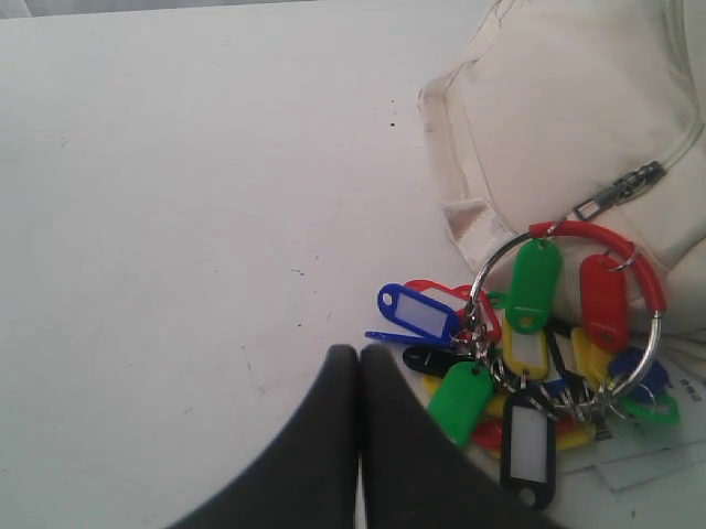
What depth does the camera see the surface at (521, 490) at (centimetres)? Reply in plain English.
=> Roughly 22.2 cm.
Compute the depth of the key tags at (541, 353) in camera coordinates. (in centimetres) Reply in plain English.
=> Depth: 26.3 cm.
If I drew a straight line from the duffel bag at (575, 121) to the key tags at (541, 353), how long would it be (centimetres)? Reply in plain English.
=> About 12.1 cm, straight-line.
